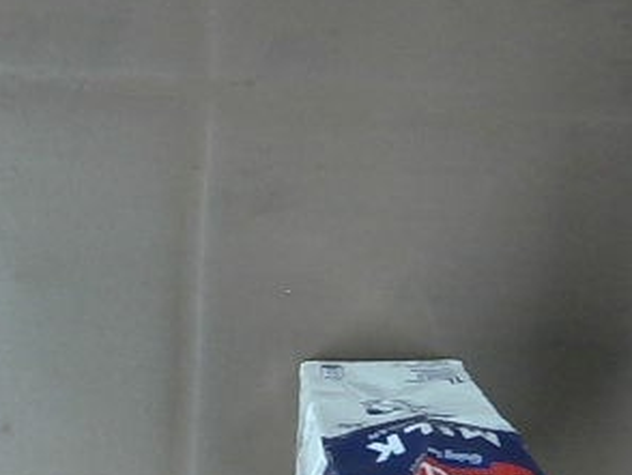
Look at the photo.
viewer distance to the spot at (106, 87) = 0.438m.
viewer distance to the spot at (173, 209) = 0.447m.
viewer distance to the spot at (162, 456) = 0.461m.
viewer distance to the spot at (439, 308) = 0.462m.
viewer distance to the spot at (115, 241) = 0.447m.
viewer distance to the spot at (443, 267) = 0.460m.
